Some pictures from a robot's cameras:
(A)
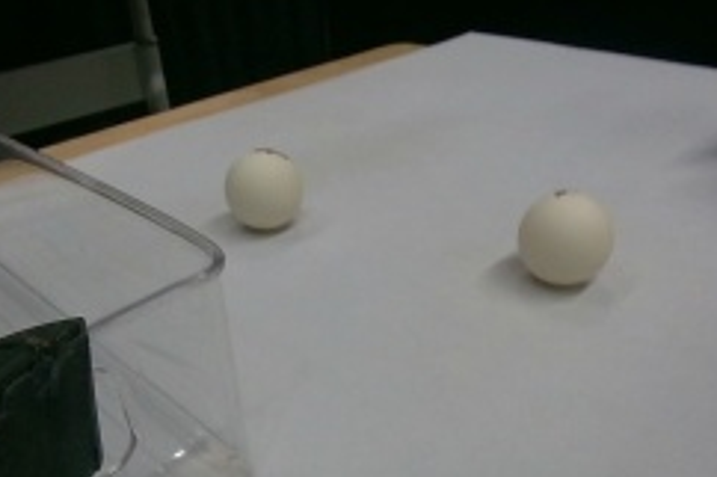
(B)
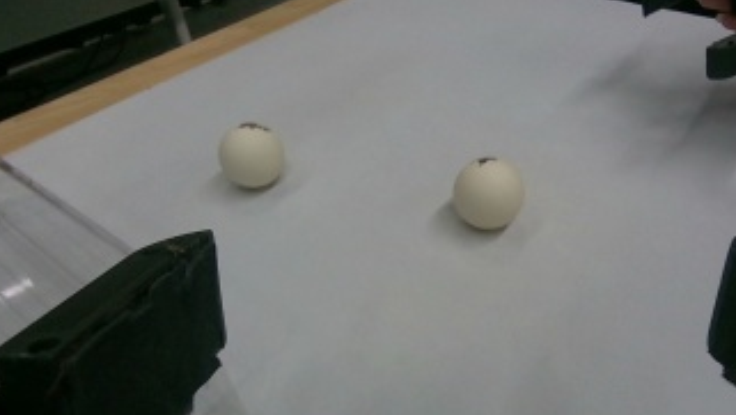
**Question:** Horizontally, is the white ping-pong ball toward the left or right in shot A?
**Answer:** right

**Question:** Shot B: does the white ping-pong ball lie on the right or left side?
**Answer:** right

